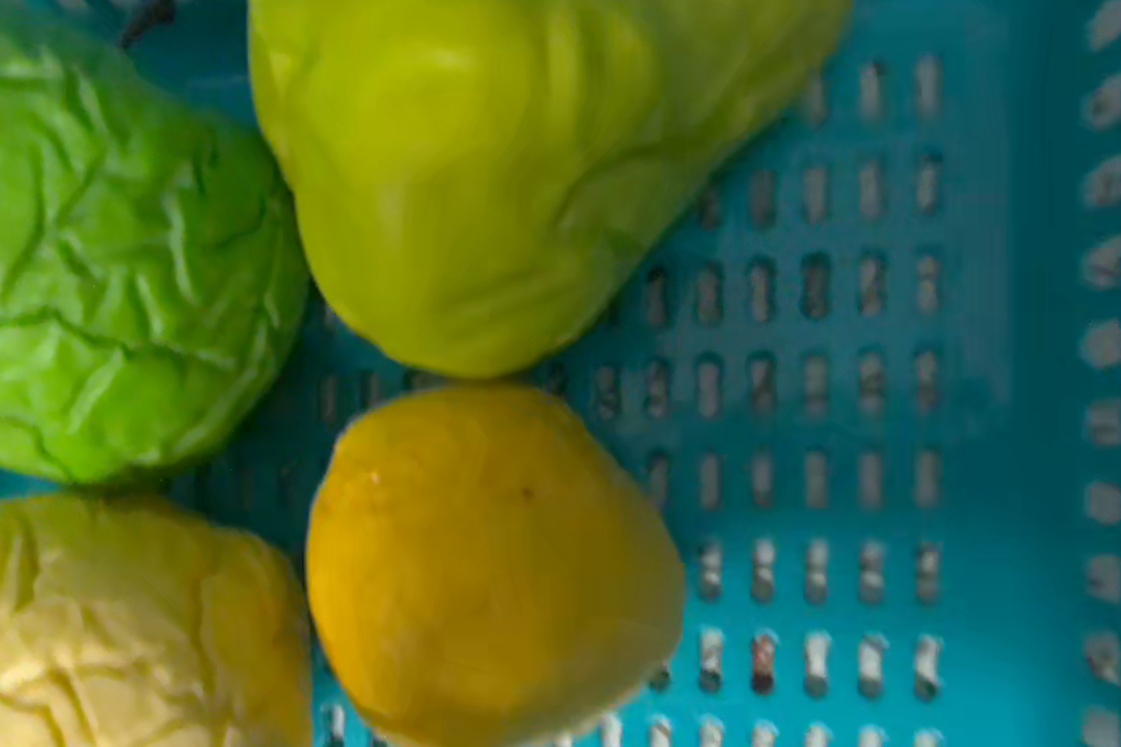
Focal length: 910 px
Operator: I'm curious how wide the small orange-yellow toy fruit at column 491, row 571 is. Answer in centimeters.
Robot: 5.1
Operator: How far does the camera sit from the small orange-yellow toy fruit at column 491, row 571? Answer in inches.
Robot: 4.7
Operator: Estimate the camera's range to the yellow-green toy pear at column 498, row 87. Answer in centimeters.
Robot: 10.1
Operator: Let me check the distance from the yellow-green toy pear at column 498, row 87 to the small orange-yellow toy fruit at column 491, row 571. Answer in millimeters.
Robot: 55
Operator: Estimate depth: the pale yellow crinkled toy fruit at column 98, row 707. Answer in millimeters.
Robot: 120
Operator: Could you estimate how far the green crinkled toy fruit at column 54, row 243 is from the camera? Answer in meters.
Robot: 0.117
